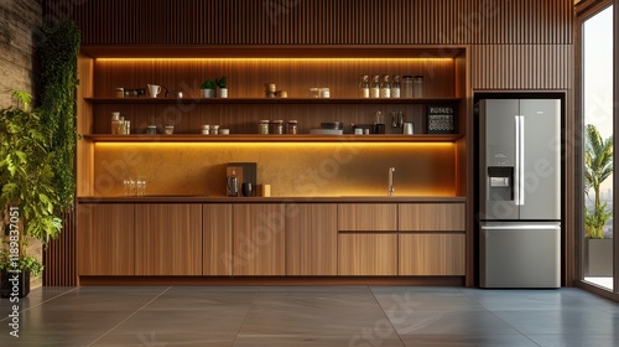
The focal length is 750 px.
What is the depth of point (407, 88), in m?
8.125
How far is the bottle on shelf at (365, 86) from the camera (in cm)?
805.5
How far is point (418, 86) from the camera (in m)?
8.125
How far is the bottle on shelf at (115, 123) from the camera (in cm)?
809.0
